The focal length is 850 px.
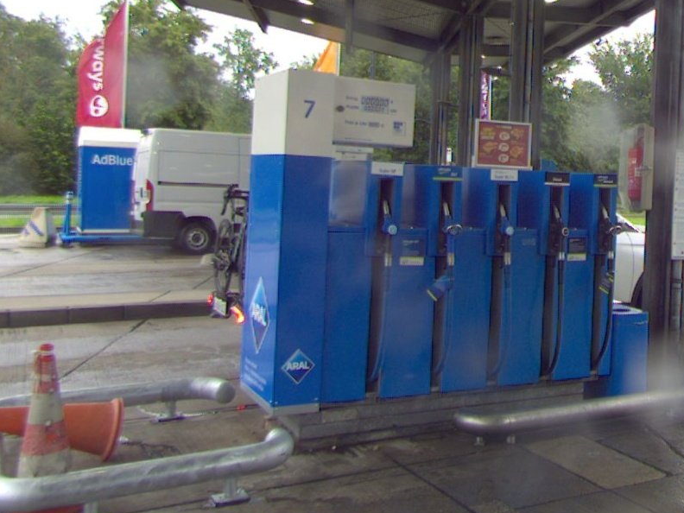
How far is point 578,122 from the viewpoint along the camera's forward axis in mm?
57470

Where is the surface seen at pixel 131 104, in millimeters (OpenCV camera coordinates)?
(-9920, -7170, 44151)

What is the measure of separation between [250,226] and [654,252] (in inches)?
121

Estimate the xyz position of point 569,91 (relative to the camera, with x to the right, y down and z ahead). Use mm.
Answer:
(14554, -10143, 52854)

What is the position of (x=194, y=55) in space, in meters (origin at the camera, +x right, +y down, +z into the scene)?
(-7.03, -9.54, 43.83)

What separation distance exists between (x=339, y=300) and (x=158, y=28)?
4102cm

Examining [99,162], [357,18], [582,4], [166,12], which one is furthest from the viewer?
[166,12]

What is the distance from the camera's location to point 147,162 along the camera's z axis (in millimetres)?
17871

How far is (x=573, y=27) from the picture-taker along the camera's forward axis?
867 inches

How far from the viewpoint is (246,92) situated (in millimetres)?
5057

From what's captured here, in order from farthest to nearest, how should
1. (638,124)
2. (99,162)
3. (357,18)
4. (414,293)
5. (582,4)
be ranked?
(357,18), (99,162), (582,4), (638,124), (414,293)

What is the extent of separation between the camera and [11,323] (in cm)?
905

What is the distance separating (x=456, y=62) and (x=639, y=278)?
12070 mm

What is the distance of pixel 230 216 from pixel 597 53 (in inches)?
2383

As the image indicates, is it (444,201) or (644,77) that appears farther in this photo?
(644,77)

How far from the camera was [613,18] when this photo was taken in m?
18.7

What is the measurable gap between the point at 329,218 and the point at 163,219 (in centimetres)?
1340

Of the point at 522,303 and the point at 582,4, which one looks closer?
the point at 522,303

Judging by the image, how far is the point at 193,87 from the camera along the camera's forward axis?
4416cm

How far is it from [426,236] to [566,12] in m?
14.9

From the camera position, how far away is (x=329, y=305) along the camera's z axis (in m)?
4.93

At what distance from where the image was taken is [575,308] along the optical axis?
5521 mm

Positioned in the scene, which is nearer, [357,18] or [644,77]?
[644,77]
